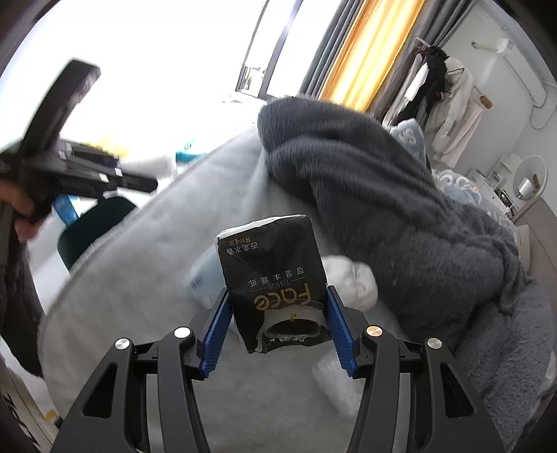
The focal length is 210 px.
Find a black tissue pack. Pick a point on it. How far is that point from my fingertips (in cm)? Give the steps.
Where the fingertips would meet: at (279, 294), depth ≈ 12.9 cm
Black tissue pack: at (273, 271), depth ≈ 10.8 cm
Ahead = object depth - fingertip depth = 10.8 - 12.9 = -2.1 cm
Right of the fingertips ≈ -0.3 cm
Down from the fingertips ≈ -1.8 cm
Total distance = sqrt(ahead^2 + right^2 + down^2) = sqrt((-2.1)^2 + (-0.3)^2 + (-1.8)^2) = 2.8 cm
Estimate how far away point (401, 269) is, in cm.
21.8
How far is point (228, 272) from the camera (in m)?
0.108
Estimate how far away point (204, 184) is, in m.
0.285
